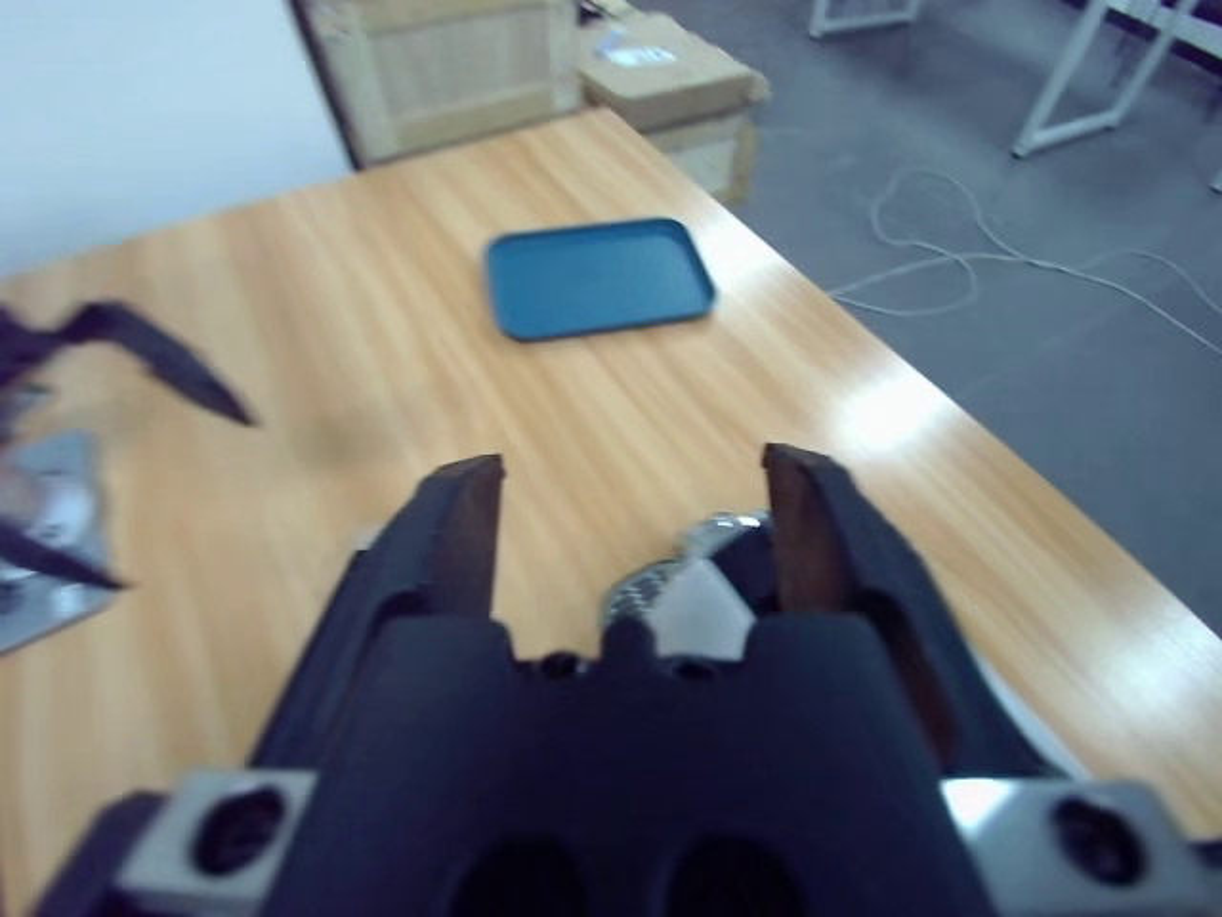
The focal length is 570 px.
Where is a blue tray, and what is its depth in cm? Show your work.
Location: (604, 276)
Edge pixels: (491, 291), (703, 264)
Span in the image = √((703 - 491)² + (291 - 264)²) = 214 px
Real span ≈ 24.3 cm
Depth = focal length × real span / span in the image = 570 × 24.3 / 214 = 64.7 cm
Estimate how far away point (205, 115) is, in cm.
65.6
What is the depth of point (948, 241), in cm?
199.1
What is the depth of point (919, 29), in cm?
306.8
